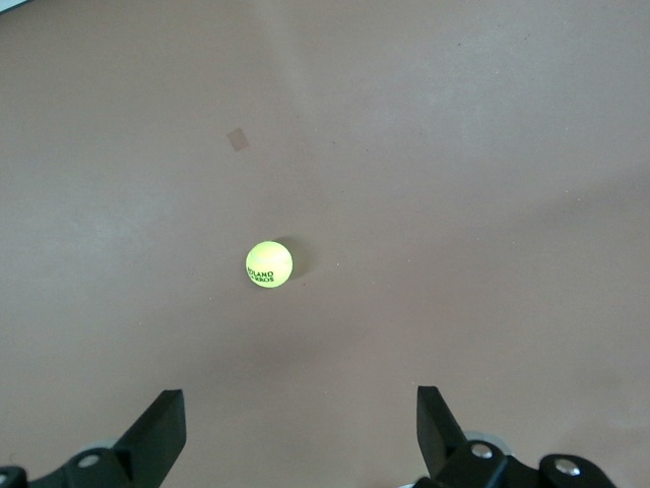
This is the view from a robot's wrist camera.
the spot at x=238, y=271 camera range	0.62 metres
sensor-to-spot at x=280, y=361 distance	0.65 metres
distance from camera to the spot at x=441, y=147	0.58 metres
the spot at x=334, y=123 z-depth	0.58 metres
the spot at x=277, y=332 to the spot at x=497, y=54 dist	0.53 metres
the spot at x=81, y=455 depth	0.10 metres
